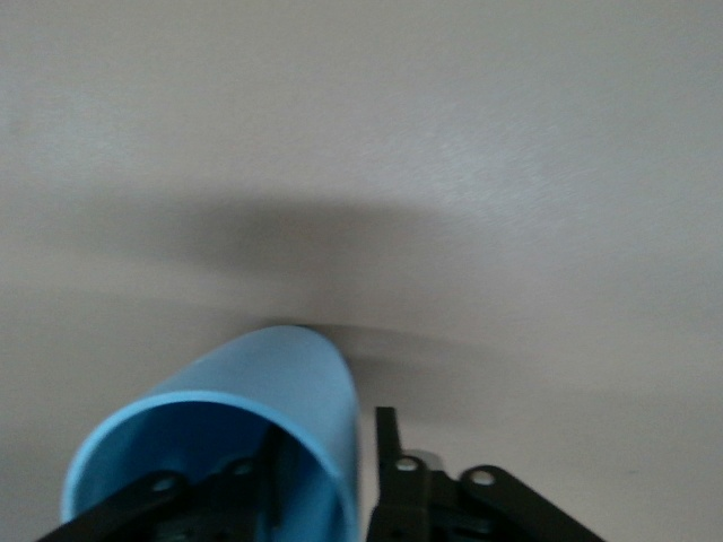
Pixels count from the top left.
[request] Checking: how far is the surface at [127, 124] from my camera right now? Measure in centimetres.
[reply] Estimated at 20.2 centimetres.
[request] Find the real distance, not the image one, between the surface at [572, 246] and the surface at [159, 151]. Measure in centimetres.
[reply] Best guess: 19.5 centimetres.
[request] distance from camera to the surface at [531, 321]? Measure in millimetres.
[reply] Approximately 205 millimetres.
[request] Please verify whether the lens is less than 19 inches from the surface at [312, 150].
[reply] Yes
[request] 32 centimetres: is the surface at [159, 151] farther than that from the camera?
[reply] No
